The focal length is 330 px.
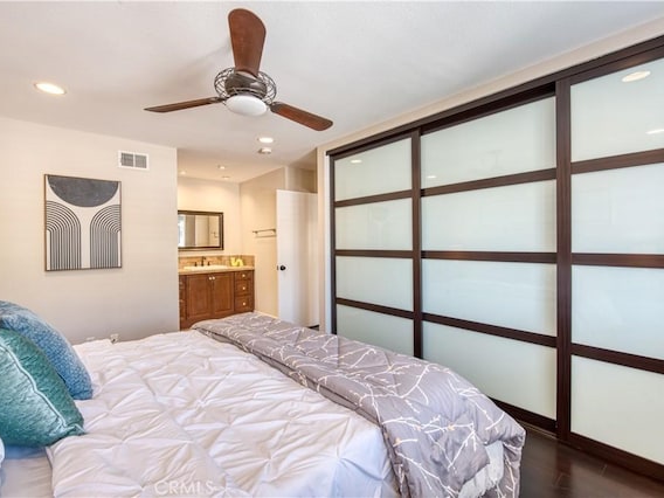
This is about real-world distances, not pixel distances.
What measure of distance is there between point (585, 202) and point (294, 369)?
198 centimetres

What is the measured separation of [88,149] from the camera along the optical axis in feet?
10.7

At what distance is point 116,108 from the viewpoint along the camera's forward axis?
270 cm

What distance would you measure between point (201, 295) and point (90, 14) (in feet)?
13.0

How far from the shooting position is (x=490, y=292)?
2537 mm

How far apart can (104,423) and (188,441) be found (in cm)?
37

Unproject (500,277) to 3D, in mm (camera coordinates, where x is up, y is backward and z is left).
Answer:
(-213, -2481, -1253)

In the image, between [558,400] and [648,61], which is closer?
[648,61]

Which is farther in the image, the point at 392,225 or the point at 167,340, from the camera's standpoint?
the point at 392,225

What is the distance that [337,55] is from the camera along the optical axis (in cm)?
203

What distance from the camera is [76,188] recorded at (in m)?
3.17

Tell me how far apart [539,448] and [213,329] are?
226 cm

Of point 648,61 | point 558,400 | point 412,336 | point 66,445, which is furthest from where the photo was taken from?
point 412,336

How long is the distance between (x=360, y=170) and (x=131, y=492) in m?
3.20

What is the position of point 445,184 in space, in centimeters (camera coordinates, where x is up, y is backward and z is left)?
(55, -282, -96)

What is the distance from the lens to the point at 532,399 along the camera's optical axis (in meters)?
2.33

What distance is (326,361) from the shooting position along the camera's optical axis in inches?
67.6

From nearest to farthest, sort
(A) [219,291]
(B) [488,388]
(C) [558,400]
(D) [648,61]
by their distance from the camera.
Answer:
(D) [648,61] → (C) [558,400] → (B) [488,388] → (A) [219,291]

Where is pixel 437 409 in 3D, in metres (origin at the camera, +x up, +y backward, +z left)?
(-0.65, -1.34, -0.43)

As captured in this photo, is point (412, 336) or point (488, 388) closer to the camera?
point (488, 388)

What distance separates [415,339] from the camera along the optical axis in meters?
3.00

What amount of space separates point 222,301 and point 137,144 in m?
2.63

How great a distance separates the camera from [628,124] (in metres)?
1.90
